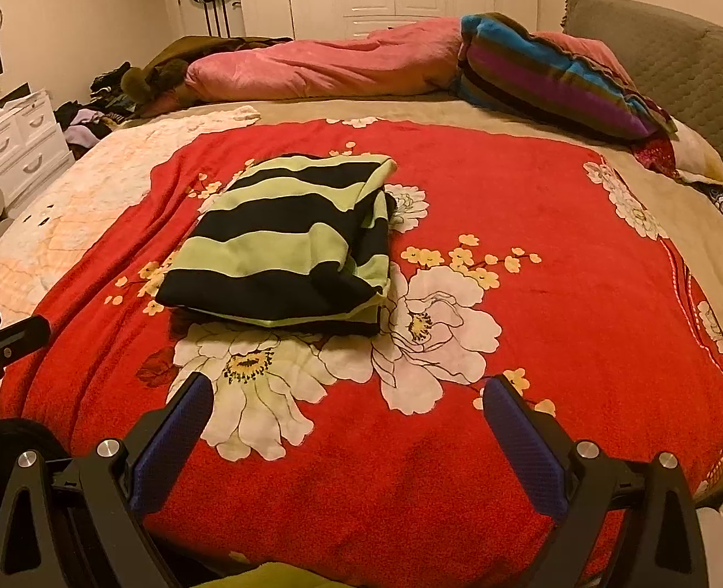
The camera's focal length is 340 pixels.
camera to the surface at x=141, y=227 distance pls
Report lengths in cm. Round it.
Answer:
40 cm
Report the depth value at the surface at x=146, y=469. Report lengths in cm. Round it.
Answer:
6 cm
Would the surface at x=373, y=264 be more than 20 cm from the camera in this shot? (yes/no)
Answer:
Yes
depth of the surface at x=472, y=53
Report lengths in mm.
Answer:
631 mm
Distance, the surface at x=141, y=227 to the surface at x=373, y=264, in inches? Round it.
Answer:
14 in
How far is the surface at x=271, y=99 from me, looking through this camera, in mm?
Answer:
835 mm
